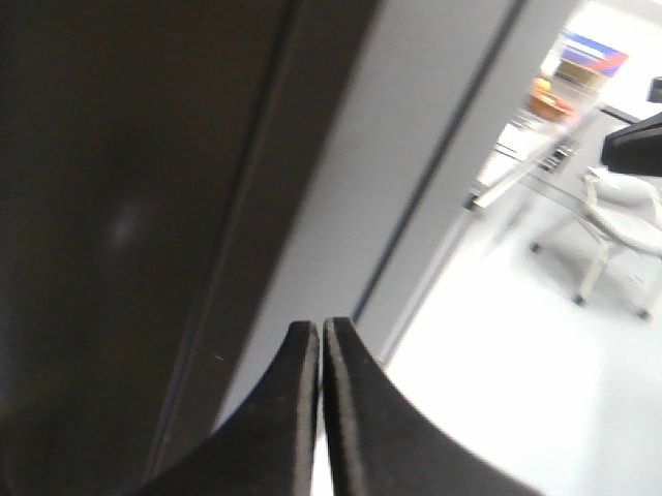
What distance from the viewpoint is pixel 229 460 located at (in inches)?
2.54

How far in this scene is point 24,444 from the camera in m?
1.02

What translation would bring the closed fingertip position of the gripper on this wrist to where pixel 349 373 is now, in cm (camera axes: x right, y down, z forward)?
(0.5, -0.4, -3.1)

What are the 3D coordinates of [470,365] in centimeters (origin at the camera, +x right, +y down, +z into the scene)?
(54.9, 51.7, 187.8)

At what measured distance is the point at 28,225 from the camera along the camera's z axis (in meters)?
0.75

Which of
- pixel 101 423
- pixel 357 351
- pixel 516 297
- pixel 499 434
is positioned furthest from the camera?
pixel 516 297

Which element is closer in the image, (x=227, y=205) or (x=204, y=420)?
(x=227, y=205)

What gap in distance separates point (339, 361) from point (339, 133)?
1.240 ft

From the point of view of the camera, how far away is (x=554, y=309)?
2332mm

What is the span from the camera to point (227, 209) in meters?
0.53

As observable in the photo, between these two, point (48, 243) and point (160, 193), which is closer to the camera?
point (160, 193)

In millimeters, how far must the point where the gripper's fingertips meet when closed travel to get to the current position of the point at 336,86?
335

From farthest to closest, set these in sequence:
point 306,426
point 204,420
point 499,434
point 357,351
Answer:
point 499,434
point 204,420
point 357,351
point 306,426

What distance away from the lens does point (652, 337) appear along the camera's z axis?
239.0 centimetres

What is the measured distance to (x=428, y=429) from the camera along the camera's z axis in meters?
0.07

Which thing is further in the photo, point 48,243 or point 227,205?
point 48,243

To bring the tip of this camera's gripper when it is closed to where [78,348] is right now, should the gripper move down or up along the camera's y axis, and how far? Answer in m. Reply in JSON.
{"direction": "down", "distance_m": 0.160}

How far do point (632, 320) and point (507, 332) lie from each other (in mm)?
803

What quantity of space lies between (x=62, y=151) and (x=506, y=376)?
1723 mm

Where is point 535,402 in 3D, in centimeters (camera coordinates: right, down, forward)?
(76.3, 63.4, 182.5)

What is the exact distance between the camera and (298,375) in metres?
0.09

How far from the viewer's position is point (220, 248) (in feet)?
1.82

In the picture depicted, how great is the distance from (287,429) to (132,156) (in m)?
0.56

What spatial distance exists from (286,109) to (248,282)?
0.650 ft

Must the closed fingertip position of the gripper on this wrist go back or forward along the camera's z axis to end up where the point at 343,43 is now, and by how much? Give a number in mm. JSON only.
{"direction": "forward", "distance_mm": 285}

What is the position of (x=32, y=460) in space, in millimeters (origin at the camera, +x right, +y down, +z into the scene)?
(-579, 474, 1025)

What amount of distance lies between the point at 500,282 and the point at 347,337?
2.42 metres
